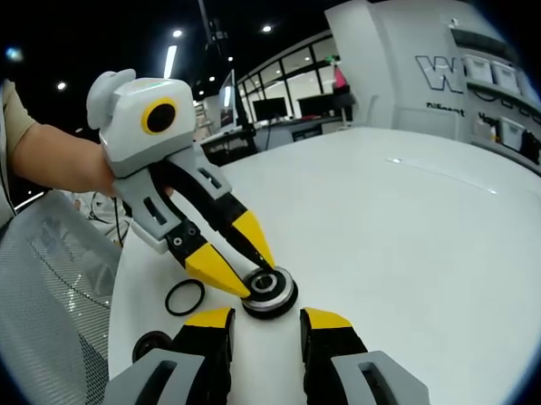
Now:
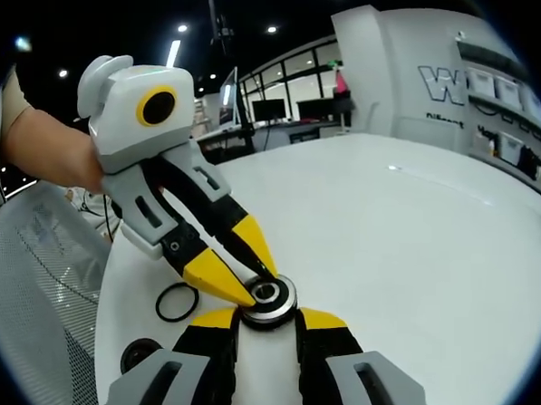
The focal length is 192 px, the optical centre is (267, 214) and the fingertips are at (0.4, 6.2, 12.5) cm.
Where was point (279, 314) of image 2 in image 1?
[277, 302]
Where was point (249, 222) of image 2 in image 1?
[248, 217]
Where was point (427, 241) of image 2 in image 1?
[426, 231]
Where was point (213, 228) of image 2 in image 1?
[216, 224]
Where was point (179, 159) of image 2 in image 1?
[184, 162]
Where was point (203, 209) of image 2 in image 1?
[206, 206]
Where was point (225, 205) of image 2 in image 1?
[226, 202]
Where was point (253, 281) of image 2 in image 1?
[253, 273]
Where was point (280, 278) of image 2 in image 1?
[278, 269]
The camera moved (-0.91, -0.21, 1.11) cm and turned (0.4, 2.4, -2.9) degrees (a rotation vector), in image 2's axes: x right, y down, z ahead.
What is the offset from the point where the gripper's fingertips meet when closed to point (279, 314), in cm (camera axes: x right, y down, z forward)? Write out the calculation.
In image 1: (277, 302)
Lens distortion: small
Without the rotation = (277, 302) rotated by (-0.4, -2.4, 2.9) degrees = (264, 304)
Shift in x = 264 - 279 = -15 px
Pixels from centre = 264 - 267 = -3 px
Depth = (focal length * move right - pixels from centre * move ahead) / shift = (192 * (-0.91) - (-3) * 1.11) / (-15) = (-174.72 - (-3.33)) / (-15) = -171.39 / (-15) = 11.4 cm
Right of the camera ~ 0.8 cm
Down from the camera ~ 6.5 cm
From the fingertips = (right, down, depth) - fingertips = (0.8, 6.5, 11.4) - (0.4, 6.2, 12.5) = (0.4, 0.3, -1.1) cm
Between the fingers? yes
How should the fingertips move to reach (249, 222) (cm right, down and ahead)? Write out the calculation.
In image 1: (248, 217)
Lens distortion: too large to triangulate
Depth ~ 13.3 cm
Right of the camera = (x - centre x) * depth / focal length = (249 - 267) * 13.3 / 192 = -1.2 cm
Down from the camera = (y - centre y) * depth / focal length = (222 - 214) * 13.3 / 192 = 0.6 cm
From the fingertips = (right, down, depth) - fingertips = (-1.2, 0.6, 13.3) - (0.4, 6.2, 12.5) = (-1.6, -5.6, 0.8) cm
Between the fingers? no
